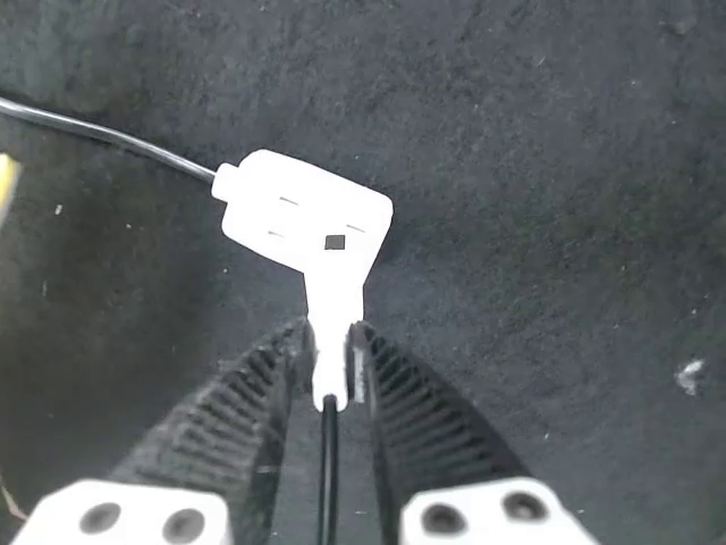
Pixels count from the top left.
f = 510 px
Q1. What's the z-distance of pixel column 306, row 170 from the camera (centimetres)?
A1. The distance from the camera to pixel column 306, row 170 is 15.4 cm.

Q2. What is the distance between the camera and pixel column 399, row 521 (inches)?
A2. Pixel column 399, row 521 lies at roughly 3.0 in from the camera.

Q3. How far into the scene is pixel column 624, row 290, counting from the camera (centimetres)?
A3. From where the picture was taken, pixel column 624, row 290 is about 18.0 cm away.

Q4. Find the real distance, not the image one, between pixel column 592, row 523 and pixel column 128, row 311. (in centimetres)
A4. Pixel column 592, row 523 and pixel column 128, row 311 sit about 21.0 cm from each other.

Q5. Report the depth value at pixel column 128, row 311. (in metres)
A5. The camera is separated from pixel column 128, row 311 by 0.192 m.

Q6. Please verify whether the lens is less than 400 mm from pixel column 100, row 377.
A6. Yep.

